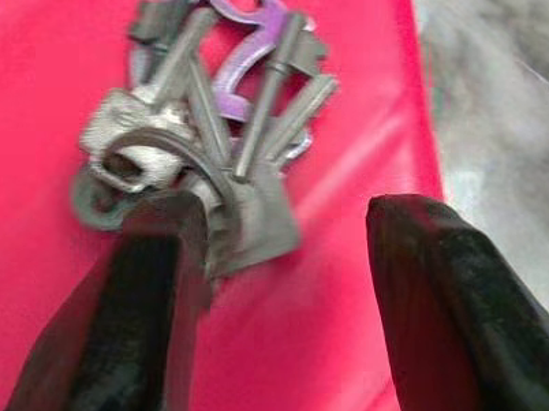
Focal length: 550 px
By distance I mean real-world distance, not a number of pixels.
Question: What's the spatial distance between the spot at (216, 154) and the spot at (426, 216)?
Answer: 50 millimetres

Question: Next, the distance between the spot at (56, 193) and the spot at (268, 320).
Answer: 55 millimetres

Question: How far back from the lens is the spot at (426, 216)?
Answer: 85 millimetres

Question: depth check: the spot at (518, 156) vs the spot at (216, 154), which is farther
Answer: The spot at (518, 156)

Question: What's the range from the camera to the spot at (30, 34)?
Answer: 133 millimetres

